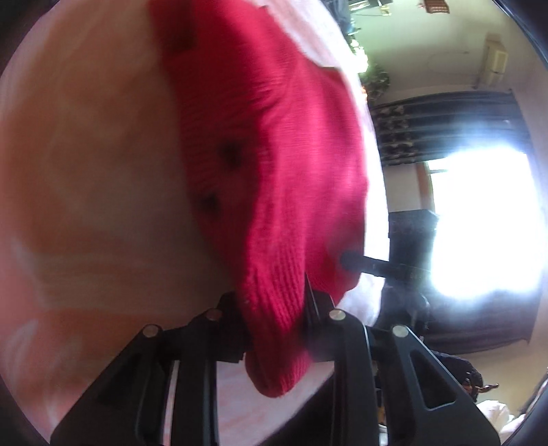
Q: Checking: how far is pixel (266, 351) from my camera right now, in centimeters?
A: 8.1 cm.
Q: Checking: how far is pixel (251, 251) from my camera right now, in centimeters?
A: 8.7 cm.
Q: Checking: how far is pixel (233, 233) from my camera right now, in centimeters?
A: 9.5 cm.
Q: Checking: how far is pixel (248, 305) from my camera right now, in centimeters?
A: 8.3 cm.
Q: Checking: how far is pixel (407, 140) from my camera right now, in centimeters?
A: 207.7 cm.
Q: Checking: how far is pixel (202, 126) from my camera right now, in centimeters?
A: 9.6 cm.
